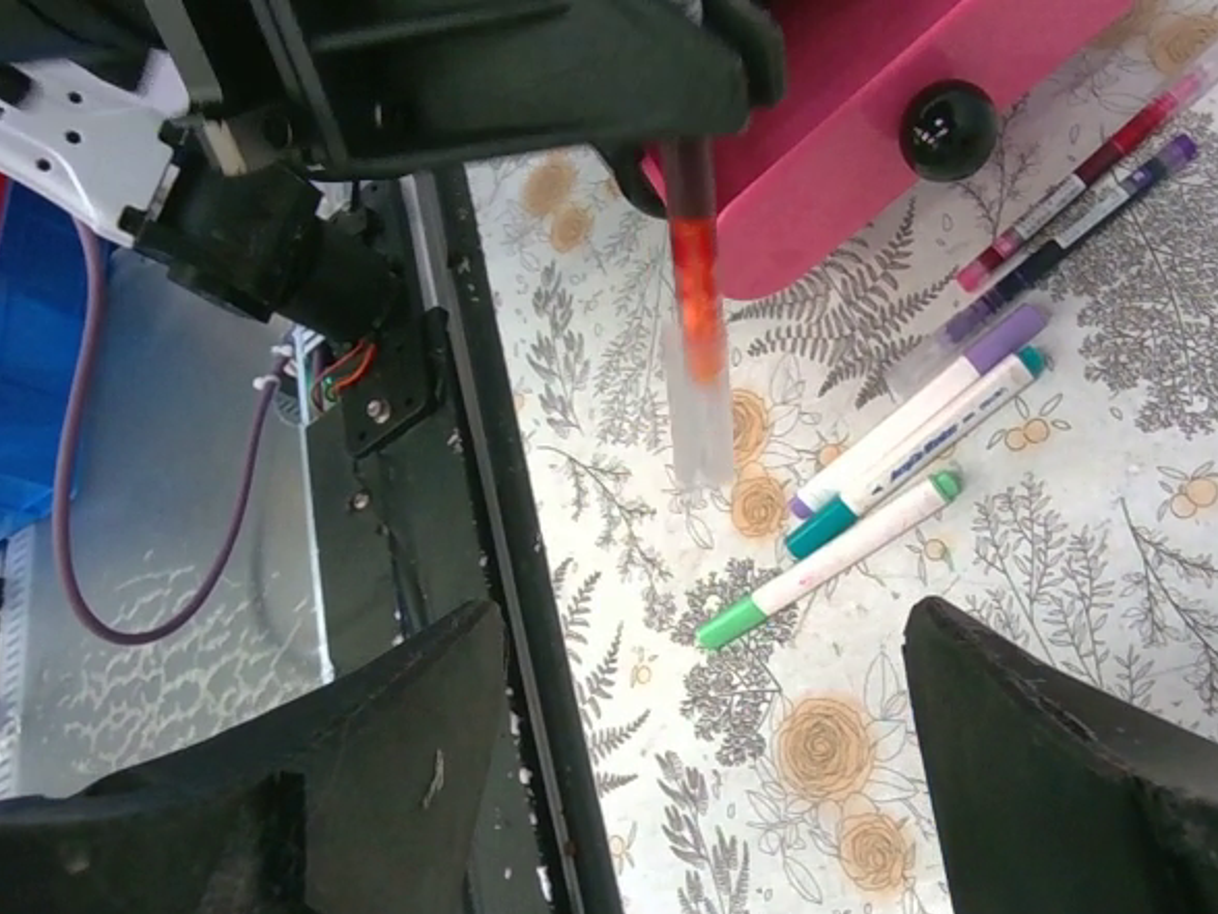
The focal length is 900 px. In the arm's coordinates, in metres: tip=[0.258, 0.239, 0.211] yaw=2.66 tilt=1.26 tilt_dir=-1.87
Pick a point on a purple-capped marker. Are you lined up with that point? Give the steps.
Purple-capped marker: at (1020, 326)
Going straight down, the gripper lands at: (1002, 724)
Error right in the picture ≈ 0.025 m
Error up in the picture ≈ 0.149 m
Picture right, in the arm's axes = (cos(yaw), sin(yaw)) = (cos(2.66), sin(2.66)) = (-0.886, 0.463)
Picture up, in the arm's axes = (-sin(yaw), cos(yaw)) = (-0.463, -0.886)
Move = error right * picture right + error up * picture up = 0.025 * (-0.886, 0.463) + 0.149 * (-0.463, -0.886) = (-0.091, -0.120) m
New position = tip + move = (0.258, 0.239) + (-0.091, -0.120) = (0.167, 0.119) m
Distance to move = sqrt((-0.091)^2 + (-0.120)^2) = 0.151 m
Lined up (within 0.02 m)? 0.151 >= 0.02, so no
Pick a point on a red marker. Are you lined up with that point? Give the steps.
Red marker: at (1185, 98)
Going straight down, the gripper lands at: (1002, 724)
Error right in the picture ≈ 0.096 m
Error up in the picture ≈ 0.226 m
Picture right, in the arm's axes = (cos(yaw), sin(yaw)) = (cos(2.66), sin(2.66)) = (-0.886, 0.463)
Picture up, in the arm's axes = (-sin(yaw), cos(yaw)) = (-0.463, -0.886)
Move = error right * picture right + error up * picture up = 0.096 * (-0.886, 0.463) + 0.226 * (-0.463, -0.886) = (-0.190, -0.156) m
New position = tip + move = (0.258, 0.239) + (-0.190, -0.156) = (0.068, 0.083) m
Distance to move = sqrt((-0.190)^2 + (-0.156)^2) = 0.246 m
Lined up (within 0.02 m)? 0.246 >= 0.02, so no
